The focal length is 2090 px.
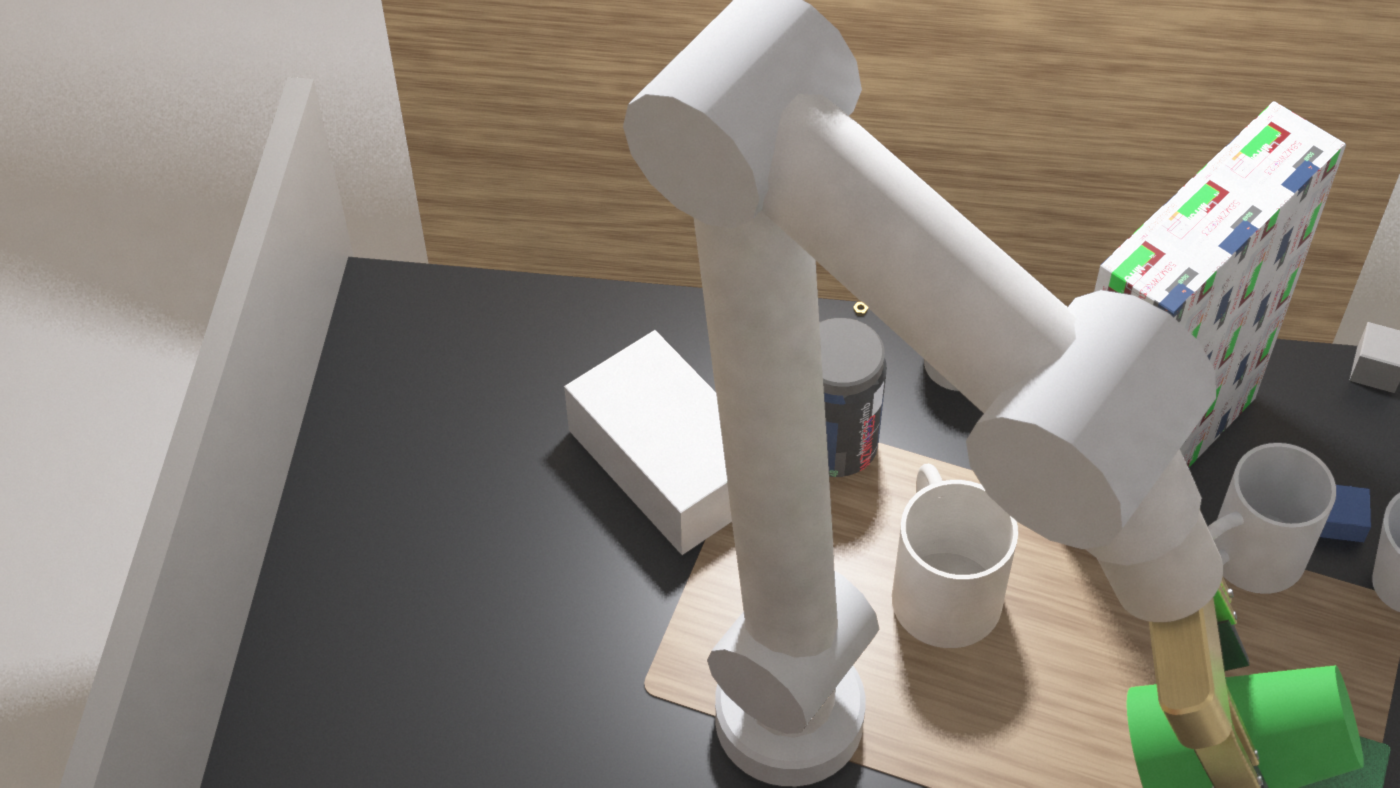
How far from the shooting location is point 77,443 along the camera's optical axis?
7.697 ft

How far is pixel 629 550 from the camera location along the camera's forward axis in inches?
60.98

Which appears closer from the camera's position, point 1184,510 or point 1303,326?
point 1184,510

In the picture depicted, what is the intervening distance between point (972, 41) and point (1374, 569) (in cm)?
56.6

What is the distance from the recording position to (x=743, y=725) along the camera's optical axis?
142.5cm

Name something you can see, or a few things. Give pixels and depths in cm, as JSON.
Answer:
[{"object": "box", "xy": [656, 437], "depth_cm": 153.3}]

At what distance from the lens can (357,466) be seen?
1594mm

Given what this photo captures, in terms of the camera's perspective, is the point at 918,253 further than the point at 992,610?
No

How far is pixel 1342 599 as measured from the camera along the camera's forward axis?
59.76 inches

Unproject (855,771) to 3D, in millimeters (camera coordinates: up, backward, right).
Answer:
(-260, -1444, 107)

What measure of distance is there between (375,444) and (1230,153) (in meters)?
0.669

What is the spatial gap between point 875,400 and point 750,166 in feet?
1.905

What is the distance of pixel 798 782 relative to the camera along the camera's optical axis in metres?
1.427

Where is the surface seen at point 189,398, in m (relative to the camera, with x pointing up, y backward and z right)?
(-0.003, -1.393, -0.340)

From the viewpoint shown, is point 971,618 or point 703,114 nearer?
point 703,114

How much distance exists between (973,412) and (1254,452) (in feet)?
0.748

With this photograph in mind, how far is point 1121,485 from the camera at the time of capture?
2.927 ft

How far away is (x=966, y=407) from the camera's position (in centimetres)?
162.2
